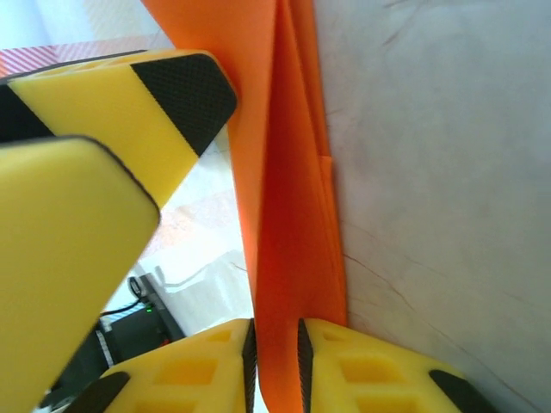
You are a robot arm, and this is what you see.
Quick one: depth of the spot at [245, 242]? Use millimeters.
Somewhere near 103 millimeters.
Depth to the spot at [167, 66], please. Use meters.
The camera is 0.077 meters from the spot at [167, 66].
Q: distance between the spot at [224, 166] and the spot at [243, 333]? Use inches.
Just about 2.4 inches.
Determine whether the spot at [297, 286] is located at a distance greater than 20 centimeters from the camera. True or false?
False
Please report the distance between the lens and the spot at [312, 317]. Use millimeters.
Approximately 89 millimeters.
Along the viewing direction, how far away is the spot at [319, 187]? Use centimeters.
Around 7.4 centimeters.
